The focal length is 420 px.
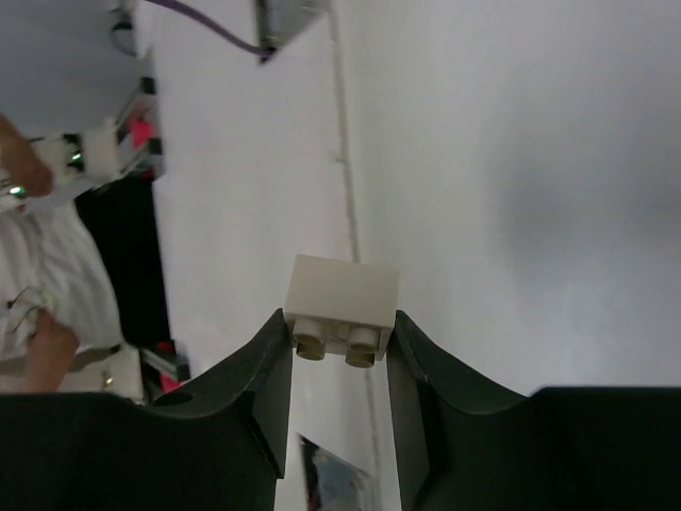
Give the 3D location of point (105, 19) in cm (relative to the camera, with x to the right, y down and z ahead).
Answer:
(-62.7, -62.4, 107.1)

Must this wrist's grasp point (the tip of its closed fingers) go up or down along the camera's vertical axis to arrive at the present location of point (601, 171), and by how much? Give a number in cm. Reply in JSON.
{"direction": "up", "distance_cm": 6.6}

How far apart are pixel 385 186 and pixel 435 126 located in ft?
0.21

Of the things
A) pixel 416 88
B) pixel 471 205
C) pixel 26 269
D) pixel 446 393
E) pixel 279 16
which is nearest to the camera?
pixel 446 393

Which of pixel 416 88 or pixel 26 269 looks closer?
pixel 416 88

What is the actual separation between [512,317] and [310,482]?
278 millimetres

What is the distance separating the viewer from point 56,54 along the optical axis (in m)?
1.17

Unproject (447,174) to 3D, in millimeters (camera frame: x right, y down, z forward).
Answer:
(66, -58, 281)

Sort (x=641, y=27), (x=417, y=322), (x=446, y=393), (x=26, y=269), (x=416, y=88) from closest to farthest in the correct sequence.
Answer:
(x=446, y=393) → (x=641, y=27) → (x=416, y=88) → (x=417, y=322) → (x=26, y=269)

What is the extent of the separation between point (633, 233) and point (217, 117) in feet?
1.64

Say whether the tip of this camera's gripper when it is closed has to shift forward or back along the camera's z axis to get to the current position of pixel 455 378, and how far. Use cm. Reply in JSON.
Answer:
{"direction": "back", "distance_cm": 6.1}

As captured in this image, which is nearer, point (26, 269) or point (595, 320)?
point (595, 320)

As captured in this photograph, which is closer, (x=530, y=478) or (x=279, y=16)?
(x=530, y=478)

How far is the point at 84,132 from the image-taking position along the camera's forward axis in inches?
36.23

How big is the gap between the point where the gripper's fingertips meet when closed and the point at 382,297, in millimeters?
33

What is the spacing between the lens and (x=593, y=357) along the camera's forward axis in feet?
0.72

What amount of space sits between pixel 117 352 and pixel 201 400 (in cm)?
109.0

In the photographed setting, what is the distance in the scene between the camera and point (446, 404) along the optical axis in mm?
69

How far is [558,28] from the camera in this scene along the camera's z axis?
8.49 inches

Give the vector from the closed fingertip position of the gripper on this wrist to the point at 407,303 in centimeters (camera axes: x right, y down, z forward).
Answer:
(4.8, 1.2, 17.5)

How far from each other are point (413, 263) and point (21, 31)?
1.31 meters

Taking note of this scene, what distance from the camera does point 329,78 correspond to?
0.36 m

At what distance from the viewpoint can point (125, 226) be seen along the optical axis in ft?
3.04

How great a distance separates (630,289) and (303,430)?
365 mm

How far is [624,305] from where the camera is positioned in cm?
20.6

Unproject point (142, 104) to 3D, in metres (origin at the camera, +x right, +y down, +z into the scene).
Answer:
(-0.385, -0.291, 0.775)

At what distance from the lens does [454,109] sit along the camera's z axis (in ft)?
0.89
